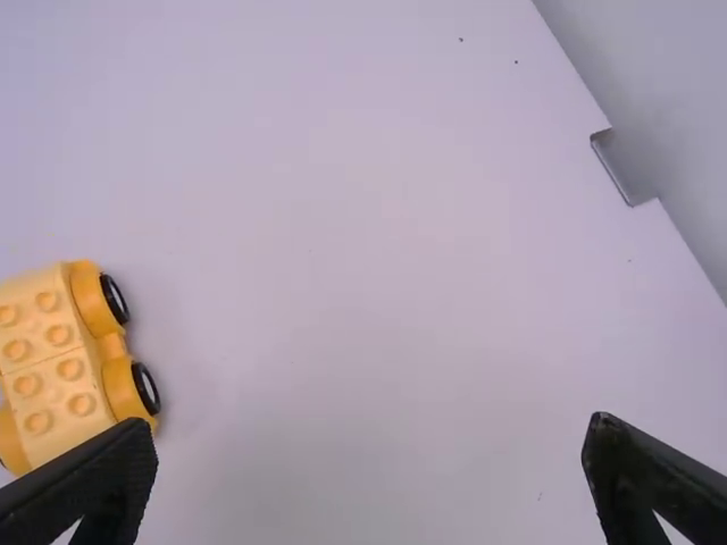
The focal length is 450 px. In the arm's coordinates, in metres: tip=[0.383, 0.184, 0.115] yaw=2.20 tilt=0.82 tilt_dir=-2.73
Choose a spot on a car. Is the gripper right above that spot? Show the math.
Car: at (72, 379)
Where the gripper would land: (303, 437)
Gap right in the picture ≈ -0.101 m
Gap up in the picture ≈ 0.023 m
Picture right, in the arm's axes = (cos(yaw), sin(yaw)) = (cos(2.20), sin(2.20)) = (-0.589, 0.808)
Picture up, in the arm's axes = (-sin(yaw), cos(yaw)) = (-0.808, -0.589)
Move = gap right · picture right + gap up · picture up = -0.101 · (-0.589, 0.808) + 0.023 · (-0.808, -0.589) = (0.041, -0.095) m
New position = tip + move = (0.383, 0.184) + (0.041, -0.095) = (0.424, 0.089) m
Distance to move = √(0.041² + (-0.095)²) = 0.103 m
Lined up (within 0.02 m)? 0.103 ≥ 0.02, so no
